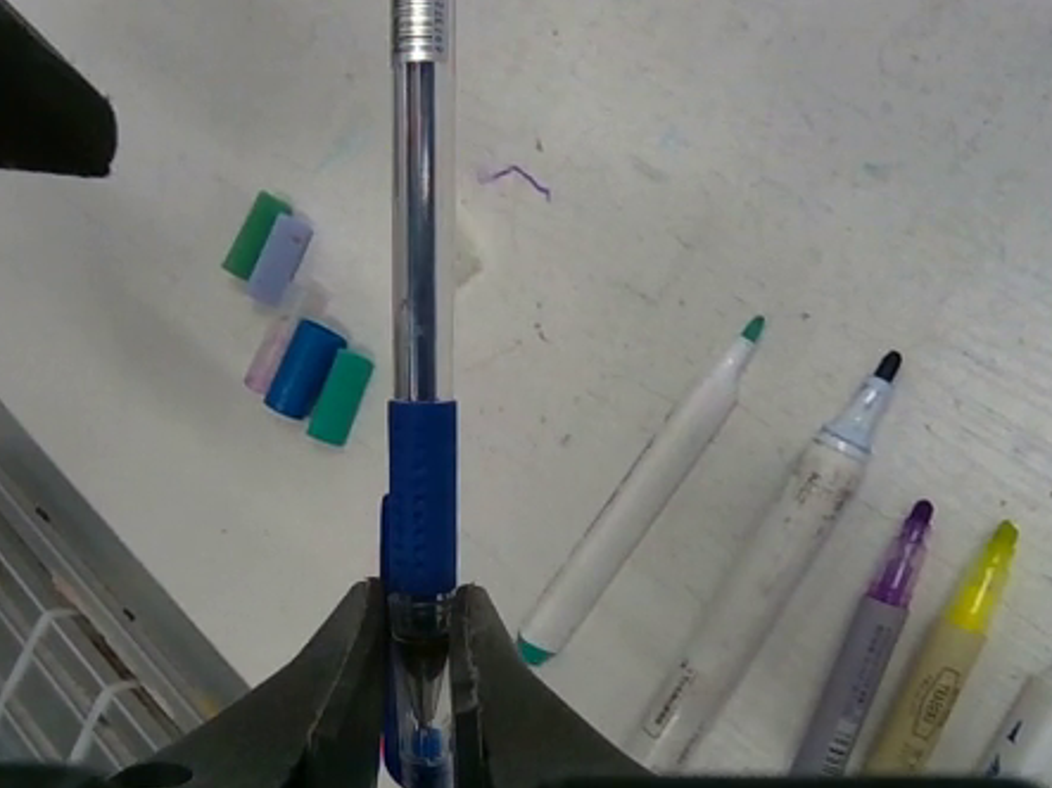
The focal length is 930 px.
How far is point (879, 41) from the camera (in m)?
0.232
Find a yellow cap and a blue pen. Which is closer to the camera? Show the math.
Yellow cap: pixel (979, 592), depth ≈ 20.7 cm
Blue pen: pixel (421, 414), depth ≈ 13.6 cm
Compare the depths: 13.6 < 20.7
Answer: blue pen
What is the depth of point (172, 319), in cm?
35.2
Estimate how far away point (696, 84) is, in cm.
25.5
